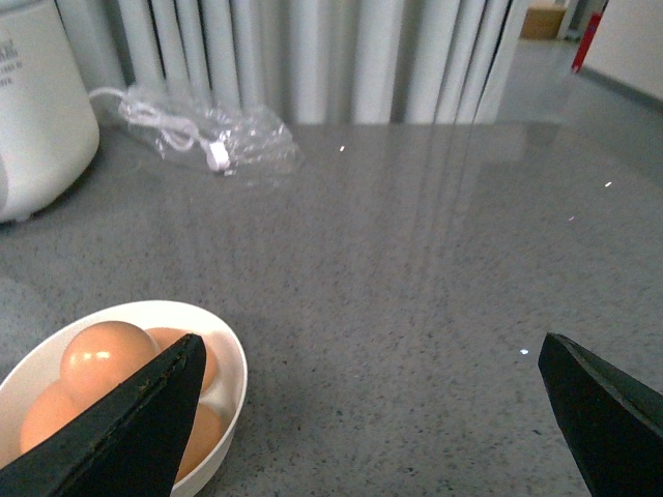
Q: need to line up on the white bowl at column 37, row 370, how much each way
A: Left 16 centimetres, then down 9 centimetres.
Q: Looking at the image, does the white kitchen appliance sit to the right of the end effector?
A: No.
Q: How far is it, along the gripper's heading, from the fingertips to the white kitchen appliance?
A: 28 centimetres.
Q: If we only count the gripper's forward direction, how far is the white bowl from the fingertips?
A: 8 centimetres.
